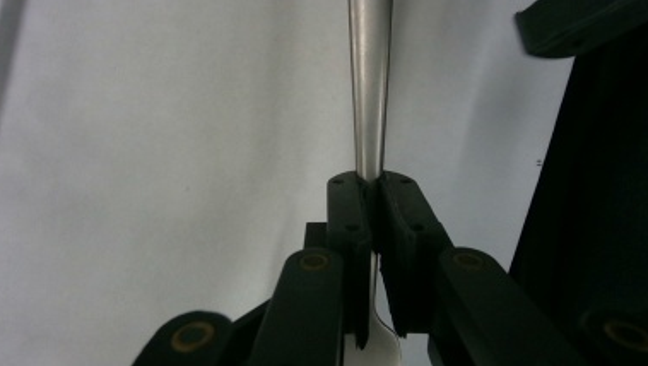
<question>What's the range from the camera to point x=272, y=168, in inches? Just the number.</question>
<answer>5.9</answer>
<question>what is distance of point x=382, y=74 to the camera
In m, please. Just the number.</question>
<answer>0.089</answer>
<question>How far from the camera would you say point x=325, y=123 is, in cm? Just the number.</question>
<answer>15.0</answer>
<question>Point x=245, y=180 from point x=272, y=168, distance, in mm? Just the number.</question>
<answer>12</answer>
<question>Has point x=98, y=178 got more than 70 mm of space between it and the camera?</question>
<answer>Yep</answer>
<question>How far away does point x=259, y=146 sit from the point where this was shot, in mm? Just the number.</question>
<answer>149</answer>
